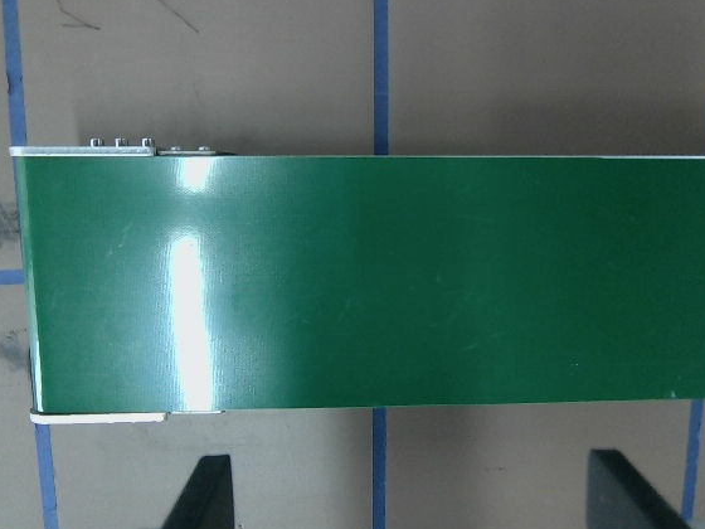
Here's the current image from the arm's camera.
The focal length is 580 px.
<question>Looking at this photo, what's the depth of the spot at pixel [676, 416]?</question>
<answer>approximately 44.0 cm</answer>
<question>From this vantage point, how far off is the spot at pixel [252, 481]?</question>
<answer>approximately 43.5 cm</answer>
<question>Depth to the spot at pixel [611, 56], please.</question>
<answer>approximately 39.9 cm</answer>
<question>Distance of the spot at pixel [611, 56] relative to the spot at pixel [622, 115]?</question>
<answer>approximately 4.2 cm</answer>
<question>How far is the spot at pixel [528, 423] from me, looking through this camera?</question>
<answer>approximately 43.7 cm</answer>
